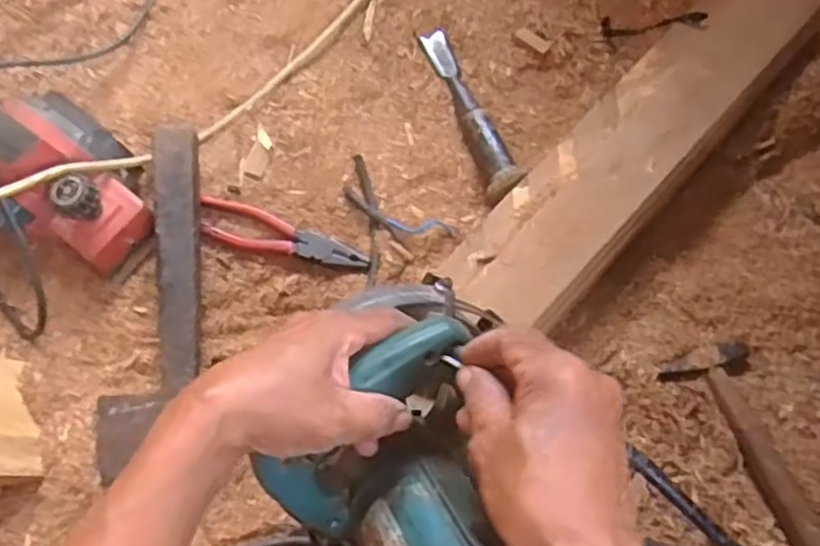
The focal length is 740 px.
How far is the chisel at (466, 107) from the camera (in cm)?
81.0
